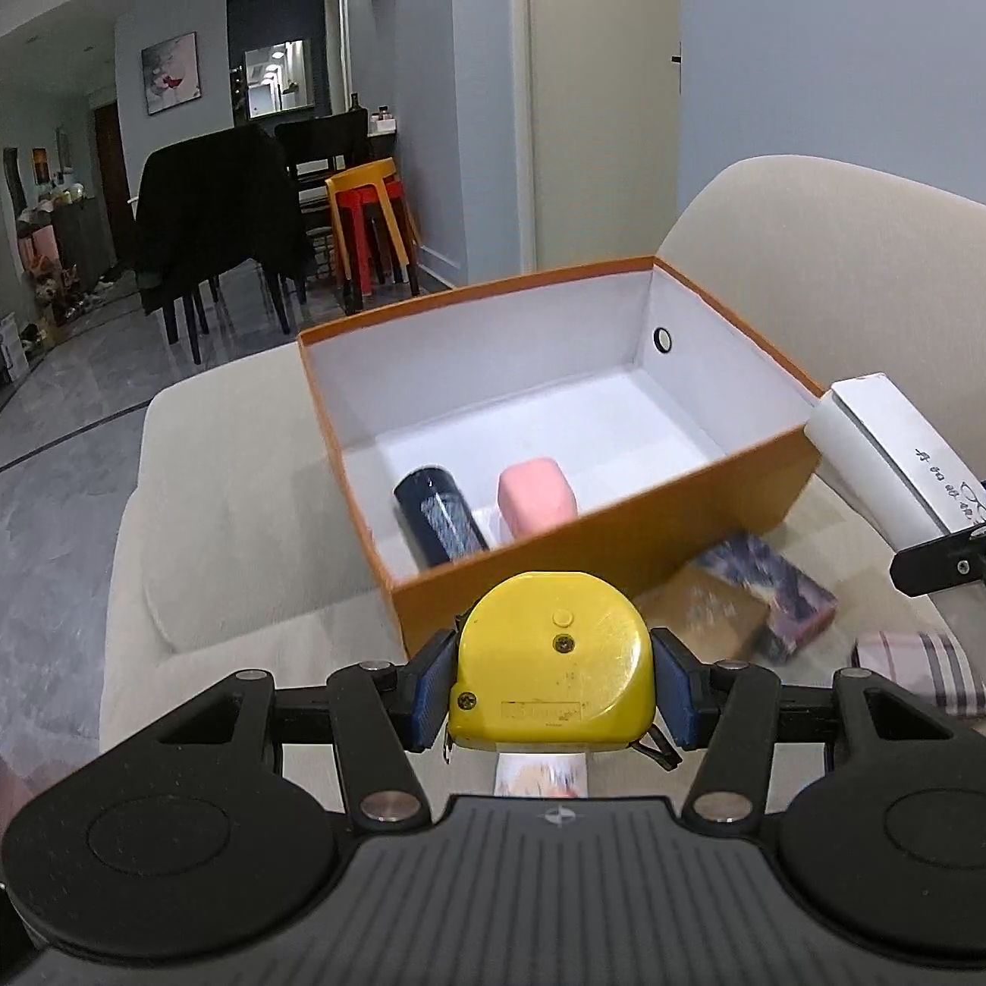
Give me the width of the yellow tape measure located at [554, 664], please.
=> roughly 44 millimetres
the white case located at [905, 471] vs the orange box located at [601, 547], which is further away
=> Probably the orange box.
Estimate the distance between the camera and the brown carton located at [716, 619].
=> It's about 279 millimetres away.
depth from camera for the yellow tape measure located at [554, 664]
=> 123 millimetres from the camera.
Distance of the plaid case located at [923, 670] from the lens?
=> Somewhere near 269 millimetres.
